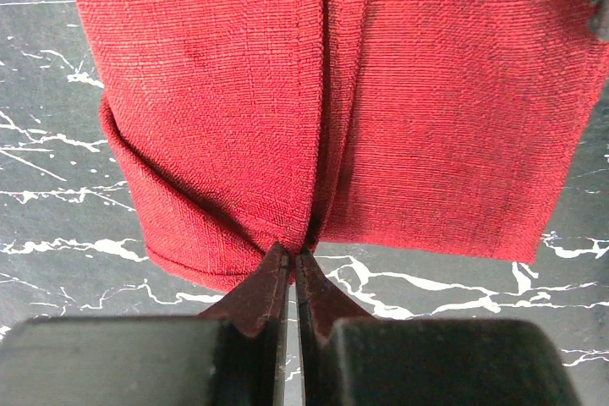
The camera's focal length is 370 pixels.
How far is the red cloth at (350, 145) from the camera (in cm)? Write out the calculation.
True size ~ 16.3 cm
Endpoints: (111, 145), (575, 145)
Size in the image = 575 - 111 = 464 px
Distance = focal length * true size / size in the image = 370 * 16.3 / 464 = 13.0 cm
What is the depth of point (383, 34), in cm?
11.2
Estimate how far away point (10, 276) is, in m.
0.251
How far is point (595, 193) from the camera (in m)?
0.138
